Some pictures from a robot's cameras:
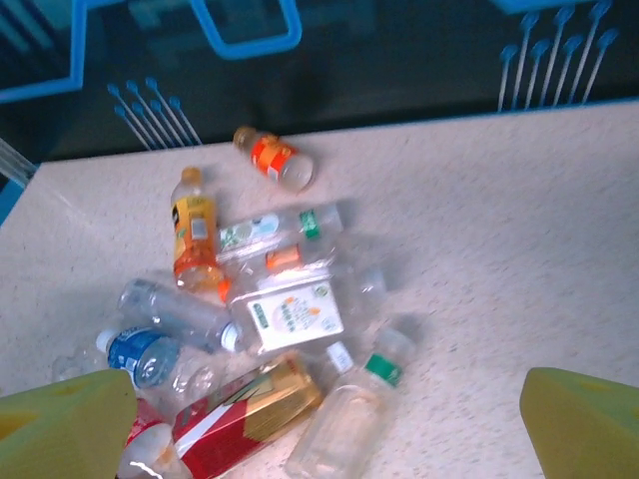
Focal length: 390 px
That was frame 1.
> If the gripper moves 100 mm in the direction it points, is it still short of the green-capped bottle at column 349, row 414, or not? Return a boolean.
True
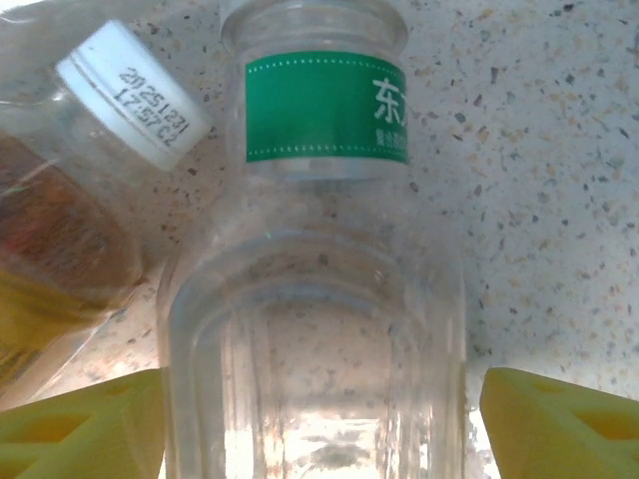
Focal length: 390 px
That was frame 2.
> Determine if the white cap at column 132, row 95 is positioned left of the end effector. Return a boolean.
True
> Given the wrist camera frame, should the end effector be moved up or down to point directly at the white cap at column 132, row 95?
Up.
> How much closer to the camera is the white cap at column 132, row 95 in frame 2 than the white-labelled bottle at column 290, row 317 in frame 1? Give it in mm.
330 mm.
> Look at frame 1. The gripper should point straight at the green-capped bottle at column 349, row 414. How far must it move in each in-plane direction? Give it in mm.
Right by 25 mm and down by 232 mm.
